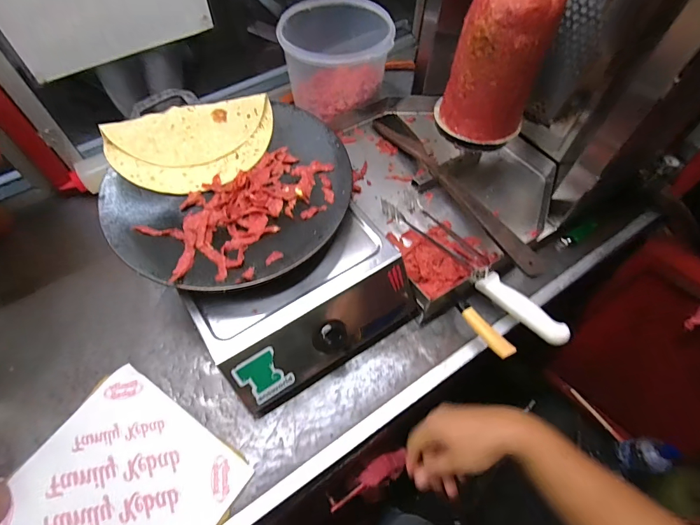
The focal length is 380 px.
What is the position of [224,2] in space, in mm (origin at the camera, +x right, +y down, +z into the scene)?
(-497, -1022, 1533)

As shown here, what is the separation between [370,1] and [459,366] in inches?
26.98

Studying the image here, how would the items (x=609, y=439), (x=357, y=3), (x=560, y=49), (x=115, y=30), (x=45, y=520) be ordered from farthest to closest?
1. (x=609, y=439)
2. (x=357, y=3)
3. (x=115, y=30)
4. (x=560, y=49)
5. (x=45, y=520)

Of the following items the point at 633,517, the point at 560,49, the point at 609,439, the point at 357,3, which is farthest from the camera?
the point at 609,439

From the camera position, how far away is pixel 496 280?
0.584m

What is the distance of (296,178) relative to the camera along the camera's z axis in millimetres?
546

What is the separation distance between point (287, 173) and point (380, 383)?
0.332 metres

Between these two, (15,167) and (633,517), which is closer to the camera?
(633,517)

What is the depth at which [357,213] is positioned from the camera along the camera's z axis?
0.559 m

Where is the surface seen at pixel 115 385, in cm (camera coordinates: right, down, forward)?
(-33.4, 17.6, 52.4)

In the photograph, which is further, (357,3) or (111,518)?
(357,3)

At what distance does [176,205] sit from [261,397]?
0.932ft

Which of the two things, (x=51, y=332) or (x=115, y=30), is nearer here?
(x=51, y=332)

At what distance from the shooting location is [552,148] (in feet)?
2.218

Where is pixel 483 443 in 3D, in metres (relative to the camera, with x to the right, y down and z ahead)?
(0.147, 0.201, 0.415)

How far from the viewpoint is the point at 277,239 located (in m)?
0.489

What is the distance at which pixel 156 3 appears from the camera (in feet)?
2.095

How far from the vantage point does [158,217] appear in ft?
1.647

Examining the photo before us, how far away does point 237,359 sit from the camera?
17.56 inches

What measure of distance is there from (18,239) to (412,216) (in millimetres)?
753

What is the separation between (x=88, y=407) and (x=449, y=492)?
0.498 metres

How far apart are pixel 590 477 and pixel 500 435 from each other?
85mm

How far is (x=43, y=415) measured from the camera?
0.517 meters
